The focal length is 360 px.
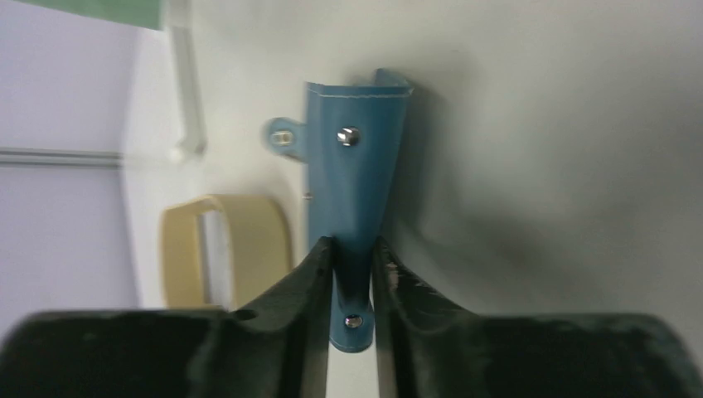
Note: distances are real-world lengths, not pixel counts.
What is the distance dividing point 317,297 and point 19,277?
32.57 inches

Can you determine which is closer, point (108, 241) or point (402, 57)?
point (402, 57)

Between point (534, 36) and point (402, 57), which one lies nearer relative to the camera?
point (534, 36)

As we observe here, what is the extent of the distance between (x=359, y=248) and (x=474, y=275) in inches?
1.77

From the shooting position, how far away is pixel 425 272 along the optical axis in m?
0.152

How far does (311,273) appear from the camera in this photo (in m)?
0.101

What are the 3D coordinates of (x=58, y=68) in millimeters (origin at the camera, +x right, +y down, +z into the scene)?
(-538, -237, 639)

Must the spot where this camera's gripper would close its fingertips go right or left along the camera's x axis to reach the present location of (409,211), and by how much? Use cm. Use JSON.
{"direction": "right", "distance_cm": 2.5}

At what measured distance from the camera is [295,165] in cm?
23.0

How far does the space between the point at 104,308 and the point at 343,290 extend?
2.462ft

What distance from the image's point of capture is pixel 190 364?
0.030 m

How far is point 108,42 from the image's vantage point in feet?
2.078

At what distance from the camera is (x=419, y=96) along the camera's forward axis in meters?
0.151

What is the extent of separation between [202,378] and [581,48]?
124 mm

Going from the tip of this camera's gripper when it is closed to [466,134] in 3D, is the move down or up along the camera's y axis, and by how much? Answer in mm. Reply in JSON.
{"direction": "up", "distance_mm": 43}

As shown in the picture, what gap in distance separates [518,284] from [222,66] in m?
0.306

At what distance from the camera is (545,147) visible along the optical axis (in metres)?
0.113

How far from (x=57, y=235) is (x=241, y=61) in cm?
68.5

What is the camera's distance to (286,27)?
233mm

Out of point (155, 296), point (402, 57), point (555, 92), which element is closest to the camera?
point (555, 92)

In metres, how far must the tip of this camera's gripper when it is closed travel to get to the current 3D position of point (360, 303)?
0.025

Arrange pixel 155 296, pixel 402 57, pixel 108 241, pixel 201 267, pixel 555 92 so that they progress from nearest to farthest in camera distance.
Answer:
pixel 555 92
pixel 402 57
pixel 201 267
pixel 155 296
pixel 108 241

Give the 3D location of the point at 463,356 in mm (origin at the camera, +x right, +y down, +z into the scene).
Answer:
(9, 14, 31)

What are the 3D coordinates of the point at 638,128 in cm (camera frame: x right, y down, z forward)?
(7.5, -1.9, 9.5)

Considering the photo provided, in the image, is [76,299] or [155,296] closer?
[155,296]

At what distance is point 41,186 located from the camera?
749 mm

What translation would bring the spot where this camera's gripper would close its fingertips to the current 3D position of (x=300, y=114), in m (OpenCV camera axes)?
(-0.033, -0.072, 0.074)
